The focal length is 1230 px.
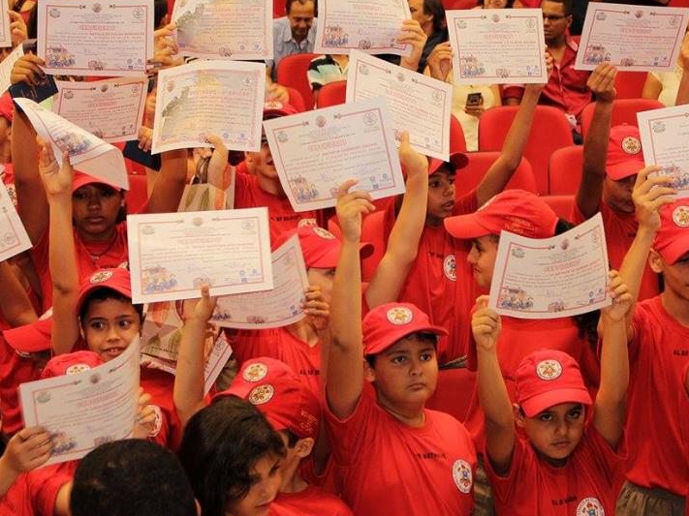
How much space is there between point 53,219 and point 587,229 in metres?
1.62

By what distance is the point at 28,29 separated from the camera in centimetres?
531

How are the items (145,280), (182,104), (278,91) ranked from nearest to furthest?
(145,280) → (182,104) → (278,91)

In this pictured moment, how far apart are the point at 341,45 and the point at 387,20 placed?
0.66 ft

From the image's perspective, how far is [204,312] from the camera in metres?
3.43

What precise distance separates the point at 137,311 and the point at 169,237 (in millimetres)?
455

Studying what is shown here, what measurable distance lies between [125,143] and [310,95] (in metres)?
2.04

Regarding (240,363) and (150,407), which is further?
(240,363)

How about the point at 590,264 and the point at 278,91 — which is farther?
the point at 278,91

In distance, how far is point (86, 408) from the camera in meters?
3.03

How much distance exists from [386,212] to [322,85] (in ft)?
7.44

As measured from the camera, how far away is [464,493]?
3518 millimetres

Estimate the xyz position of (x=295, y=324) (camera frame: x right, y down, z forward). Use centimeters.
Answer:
(-16, 21, 391)

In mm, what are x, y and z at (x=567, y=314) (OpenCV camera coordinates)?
(661, 167, 3628)

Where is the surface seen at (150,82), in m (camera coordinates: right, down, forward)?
(-0.83, -0.75, 5.29)

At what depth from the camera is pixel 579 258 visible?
362 centimetres

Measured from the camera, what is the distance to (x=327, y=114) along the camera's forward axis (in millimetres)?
3861

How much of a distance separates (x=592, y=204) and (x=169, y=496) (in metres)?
2.60

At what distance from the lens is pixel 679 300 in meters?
3.89

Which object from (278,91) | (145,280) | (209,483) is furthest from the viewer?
(278,91)

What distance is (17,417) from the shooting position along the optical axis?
3901 mm

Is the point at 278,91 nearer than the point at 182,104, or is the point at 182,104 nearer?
the point at 182,104

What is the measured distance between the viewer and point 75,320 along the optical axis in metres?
3.76
